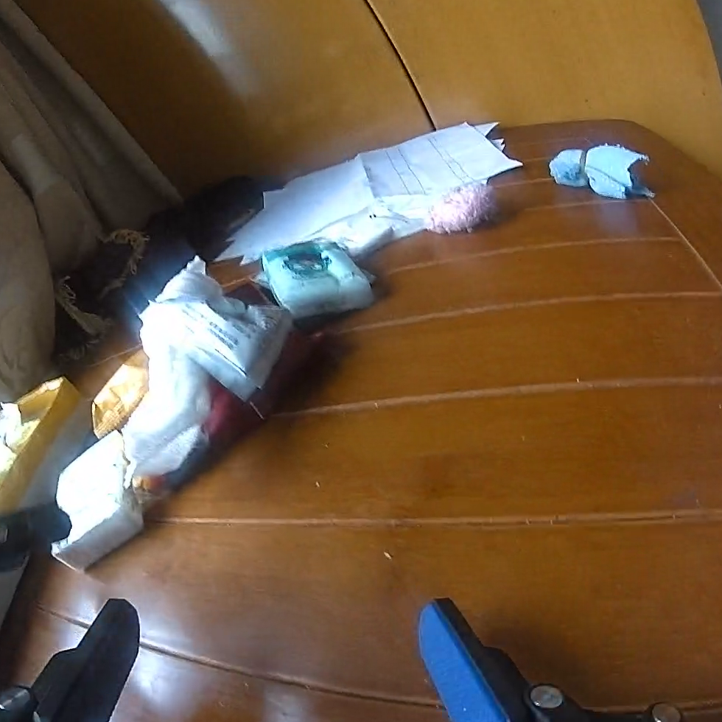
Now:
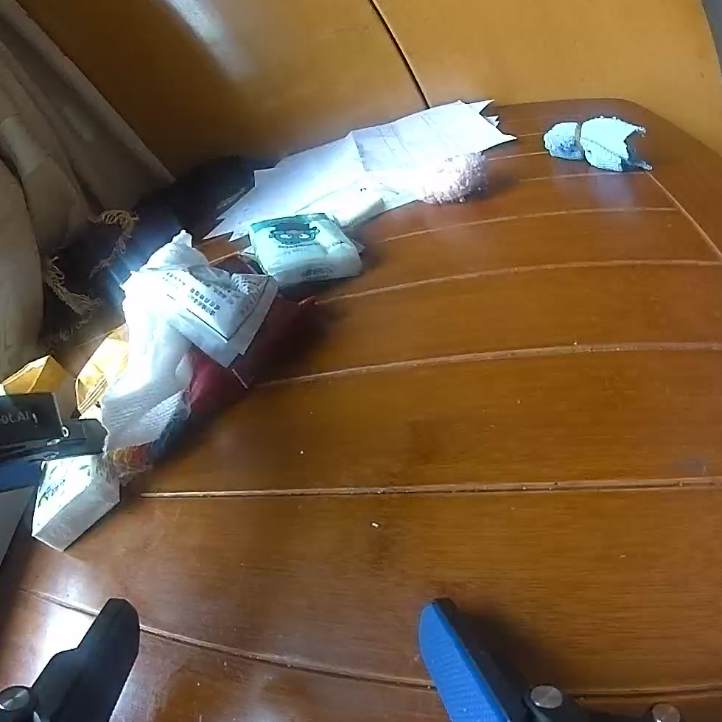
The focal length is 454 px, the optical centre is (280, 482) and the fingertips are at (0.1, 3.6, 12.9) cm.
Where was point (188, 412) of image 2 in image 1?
[207, 442]
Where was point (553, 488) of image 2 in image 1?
[555, 521]
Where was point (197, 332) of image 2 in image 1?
[217, 366]
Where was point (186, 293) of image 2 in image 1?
[205, 326]
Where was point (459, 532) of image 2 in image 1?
[467, 562]
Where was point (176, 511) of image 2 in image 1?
[196, 538]
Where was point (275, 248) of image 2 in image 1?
[289, 279]
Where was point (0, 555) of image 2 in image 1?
[17, 575]
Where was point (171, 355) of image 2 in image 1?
[191, 387]
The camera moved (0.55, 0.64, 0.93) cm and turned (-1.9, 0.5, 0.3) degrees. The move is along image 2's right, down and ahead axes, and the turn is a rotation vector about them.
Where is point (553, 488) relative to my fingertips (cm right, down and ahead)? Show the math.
Same point in image 1: (555, 521)
Lens distortion: too large to triangulate
Depth by eye ≈ 12.5 cm
Right of the camera ≈ 8.6 cm
Down from the camera ≈ 0.2 cm
Offset = (right, down, depth) − fingertips = (8.6, 0.2, 12.5) − (0.1, 3.6, 12.9) = (8.5, -3.4, -0.4) cm
Between the fingers? no
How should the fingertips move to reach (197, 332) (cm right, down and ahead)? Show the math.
Same point in image 1: (217, 366)
Lens distortion: too large to triangulate
Depth by eye ≈ 20.2 cm
Right of the camera ≈ -3.9 cm
Down from the camera ≈ -7.0 cm
Offset = (right, down, depth) − fingertips = (-3.9, -7.0, 20.2) − (0.1, 3.6, 12.9) = (-4.0, -10.6, 7.3) cm
Between the fingers? no
